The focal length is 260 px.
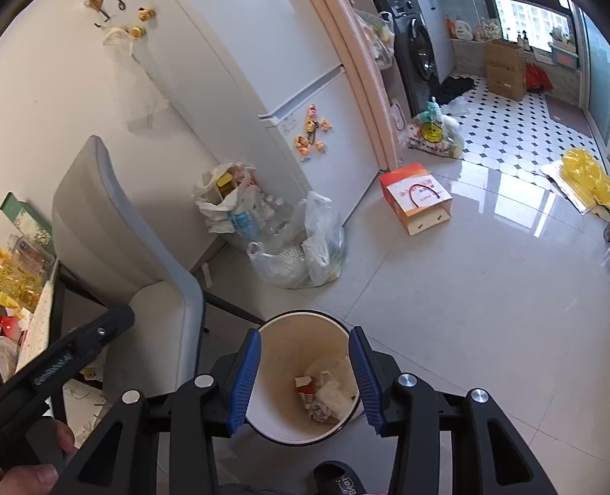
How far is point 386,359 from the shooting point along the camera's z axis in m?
0.088

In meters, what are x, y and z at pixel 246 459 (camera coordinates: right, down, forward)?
(-0.204, 0.729, 0.635)

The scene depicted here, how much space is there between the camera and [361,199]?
1121 millimetres

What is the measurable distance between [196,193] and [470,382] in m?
1.251

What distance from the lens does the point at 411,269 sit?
84.6 cm

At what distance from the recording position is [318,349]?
0.574m

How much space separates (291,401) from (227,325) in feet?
1.866

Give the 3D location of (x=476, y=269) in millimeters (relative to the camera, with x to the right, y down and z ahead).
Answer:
(596, 64, 737)

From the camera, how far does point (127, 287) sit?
2.244 ft

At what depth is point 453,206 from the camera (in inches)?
36.04

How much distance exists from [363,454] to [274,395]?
37.4 cm

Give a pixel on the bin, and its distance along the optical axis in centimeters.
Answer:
[297,335], 50.1 centimeters

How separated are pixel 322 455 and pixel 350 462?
89mm

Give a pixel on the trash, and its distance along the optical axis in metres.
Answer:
(327, 392), 0.527 metres

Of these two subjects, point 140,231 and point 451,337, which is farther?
point 451,337

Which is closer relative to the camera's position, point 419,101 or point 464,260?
point 464,260

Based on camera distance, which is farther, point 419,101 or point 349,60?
point 419,101

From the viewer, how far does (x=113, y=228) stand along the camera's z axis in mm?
539

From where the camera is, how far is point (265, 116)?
2.163 ft
